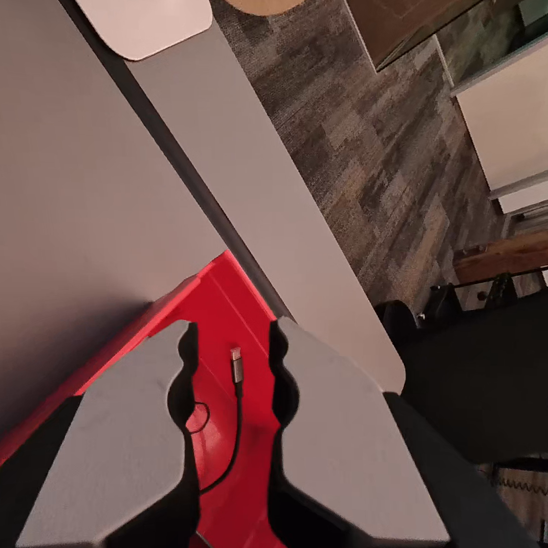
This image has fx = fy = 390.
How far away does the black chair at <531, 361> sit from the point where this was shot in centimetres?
about 75.4 cm
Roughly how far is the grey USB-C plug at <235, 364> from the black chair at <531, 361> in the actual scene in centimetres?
about 66.7 cm
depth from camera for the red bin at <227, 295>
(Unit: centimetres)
about 30.1 cm
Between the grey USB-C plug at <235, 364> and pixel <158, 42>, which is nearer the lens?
the grey USB-C plug at <235, 364>
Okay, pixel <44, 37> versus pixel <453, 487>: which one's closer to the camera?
pixel <453, 487>
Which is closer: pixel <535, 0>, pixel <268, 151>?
pixel <268, 151>
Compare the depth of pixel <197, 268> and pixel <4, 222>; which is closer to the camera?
pixel <4, 222>
